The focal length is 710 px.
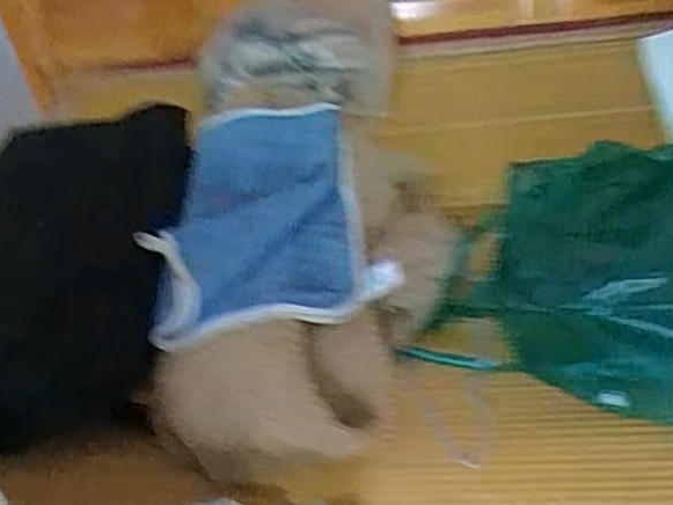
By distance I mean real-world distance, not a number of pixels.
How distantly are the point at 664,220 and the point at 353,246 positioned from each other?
302 mm

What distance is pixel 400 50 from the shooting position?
114.9 cm

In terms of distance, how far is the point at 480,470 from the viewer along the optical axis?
603 mm

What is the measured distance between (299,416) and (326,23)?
0.66 metres

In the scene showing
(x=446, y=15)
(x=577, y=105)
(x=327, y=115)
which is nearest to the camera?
(x=327, y=115)

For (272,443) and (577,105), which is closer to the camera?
(272,443)

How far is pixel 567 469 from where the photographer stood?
59.6 centimetres

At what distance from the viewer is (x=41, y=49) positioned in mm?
1256

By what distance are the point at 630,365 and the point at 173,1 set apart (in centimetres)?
89.3

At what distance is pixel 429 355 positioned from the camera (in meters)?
0.69

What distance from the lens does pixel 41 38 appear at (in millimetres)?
1249

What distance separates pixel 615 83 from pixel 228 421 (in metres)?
0.70

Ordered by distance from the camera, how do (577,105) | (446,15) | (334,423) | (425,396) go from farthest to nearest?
(446,15)
(577,105)
(425,396)
(334,423)

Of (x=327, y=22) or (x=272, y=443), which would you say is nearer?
(x=272, y=443)

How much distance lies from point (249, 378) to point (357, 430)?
0.10 m

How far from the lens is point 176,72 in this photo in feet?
3.77

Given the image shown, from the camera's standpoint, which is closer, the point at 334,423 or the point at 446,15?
the point at 334,423

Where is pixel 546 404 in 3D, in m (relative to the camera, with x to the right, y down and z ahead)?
(0.188, 0.137, 0.637)

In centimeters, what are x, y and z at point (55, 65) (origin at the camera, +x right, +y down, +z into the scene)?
(-49.3, -32.8, 124.0)

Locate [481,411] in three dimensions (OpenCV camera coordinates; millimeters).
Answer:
(131, 144, 642)

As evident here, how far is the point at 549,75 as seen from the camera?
3.221ft

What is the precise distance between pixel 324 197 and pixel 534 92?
432mm

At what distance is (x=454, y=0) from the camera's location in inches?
46.54
